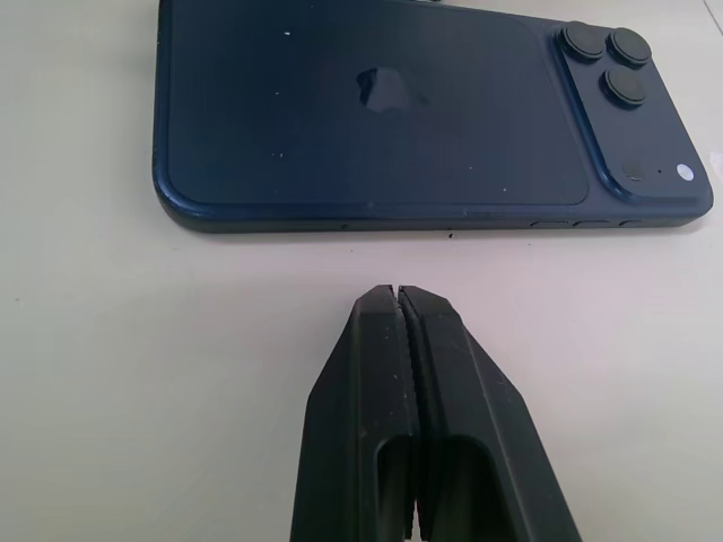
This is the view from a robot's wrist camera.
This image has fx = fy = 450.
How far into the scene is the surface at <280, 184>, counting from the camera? Maybe 104 mm.
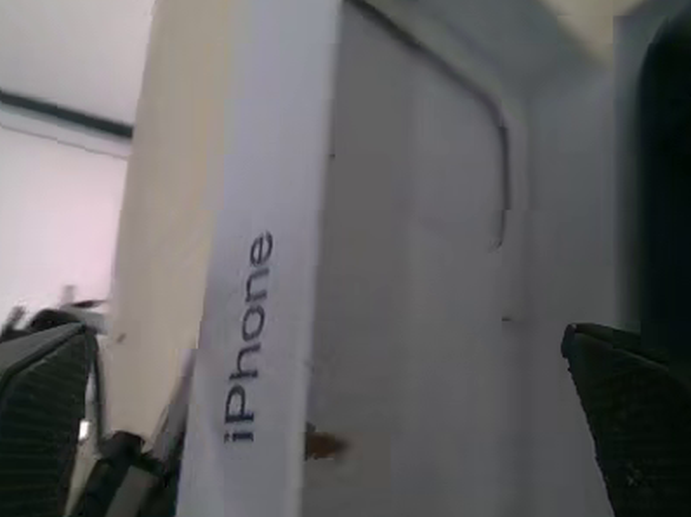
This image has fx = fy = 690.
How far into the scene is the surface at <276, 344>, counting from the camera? Maybe 85 mm.
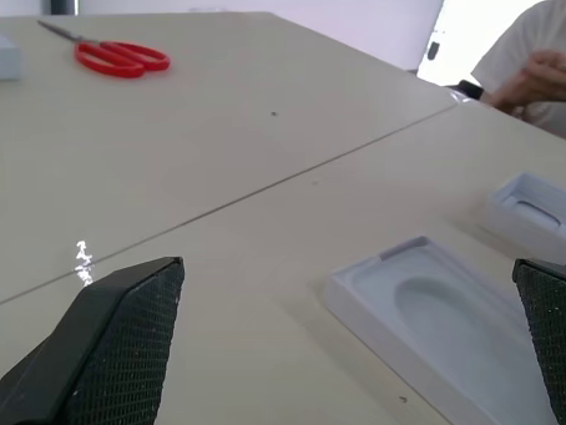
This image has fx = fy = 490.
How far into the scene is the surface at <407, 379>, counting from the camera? Maybe 236 mm.
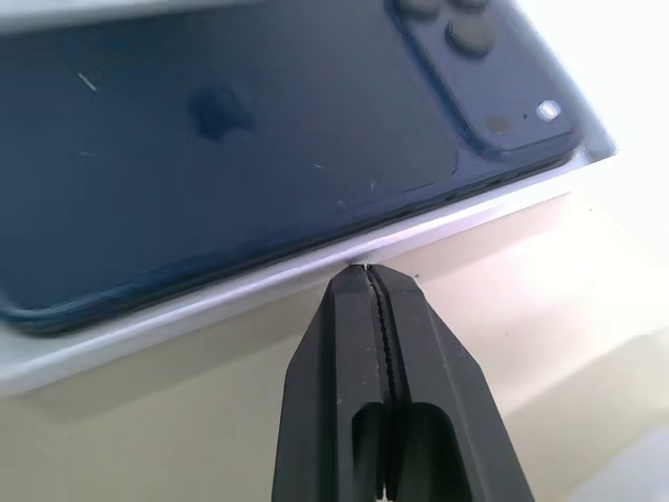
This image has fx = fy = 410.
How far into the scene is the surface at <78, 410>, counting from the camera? Maybe 92 mm.
